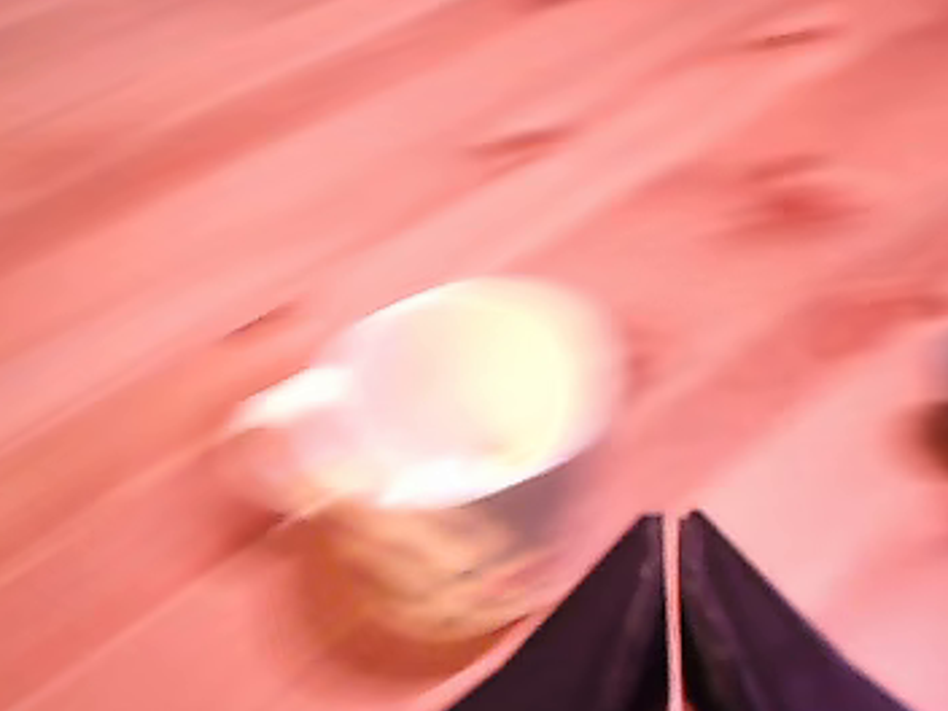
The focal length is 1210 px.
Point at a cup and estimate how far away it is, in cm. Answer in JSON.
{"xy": [434, 445], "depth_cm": 41.7}
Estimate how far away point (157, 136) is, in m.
0.584
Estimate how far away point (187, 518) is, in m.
0.427
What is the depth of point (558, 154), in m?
0.571
